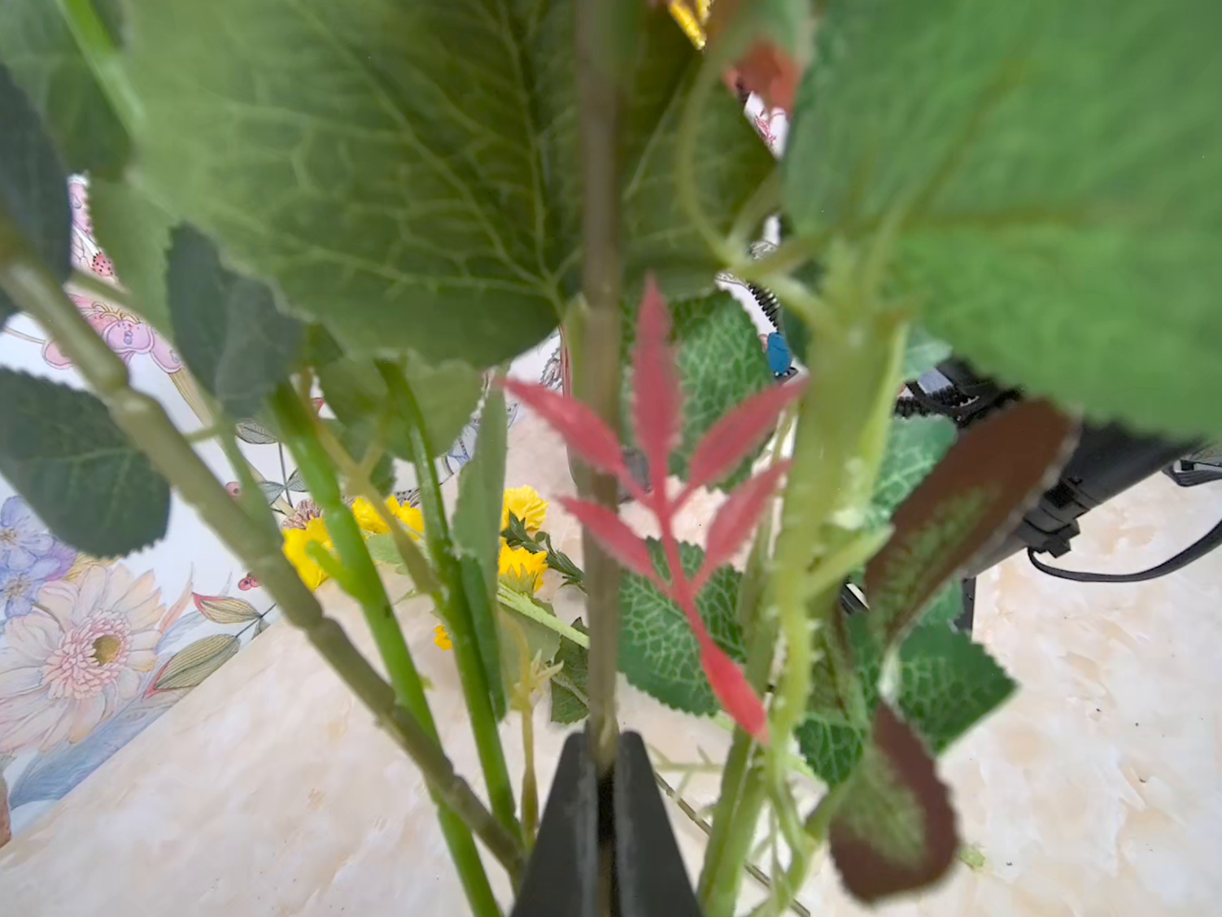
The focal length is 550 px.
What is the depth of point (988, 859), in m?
0.282
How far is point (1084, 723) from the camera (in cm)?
32.3
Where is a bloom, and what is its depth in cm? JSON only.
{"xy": [70, 663], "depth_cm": 42.1}
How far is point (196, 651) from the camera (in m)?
0.491
